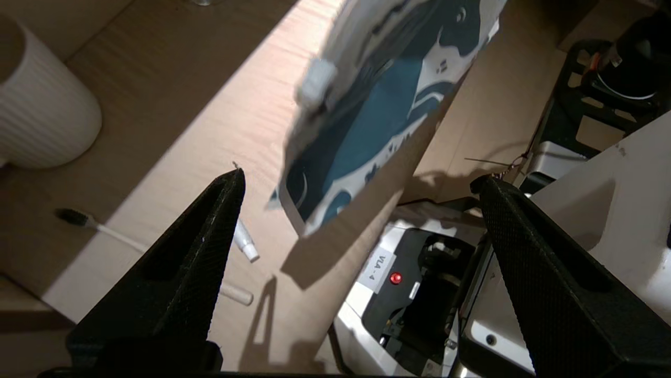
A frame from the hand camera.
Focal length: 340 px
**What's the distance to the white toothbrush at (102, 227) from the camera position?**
11.4 inches

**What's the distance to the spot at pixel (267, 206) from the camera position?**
12.2 inches

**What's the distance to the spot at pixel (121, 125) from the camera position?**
12.9 inches

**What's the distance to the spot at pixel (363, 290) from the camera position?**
31.1 inches

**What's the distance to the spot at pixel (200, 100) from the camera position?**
13.5 inches

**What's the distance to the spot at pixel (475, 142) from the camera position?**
48.0 inches

